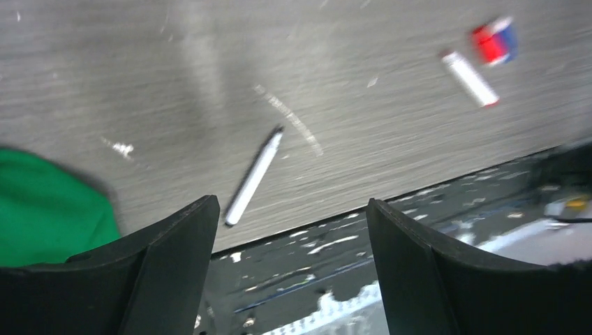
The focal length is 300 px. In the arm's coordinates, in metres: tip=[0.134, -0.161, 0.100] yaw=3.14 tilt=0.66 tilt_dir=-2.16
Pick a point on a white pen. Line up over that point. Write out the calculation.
White pen: pixel (264, 160)
Where the gripper would land: (245, 157)
Offset right in the picture ≈ 0.014 m
Offset up in the picture ≈ -0.003 m
Picture right, in the arm's axes = (cos(yaw), sin(yaw)) = (cos(3.14), sin(3.14)) = (-1.000, 0.002)
Picture up, in the arm's axes = (-sin(yaw), cos(yaw)) = (-0.002, -1.000)
Move = offset right * picture right + offset up * picture up = 0.014 * (-1.000, 0.002) + (-0.003) * (-0.002, -1.000) = (-0.014, 0.003) m
New position = tip + move = (0.134, -0.161) + (-0.014, 0.003) = (0.120, -0.158) m
Length of the move = sqrt((-0.014)^2 + 0.003^2) = 0.014 m
Lined up before the move (within 0.02 m)? 0.014 < 0.02, so yes
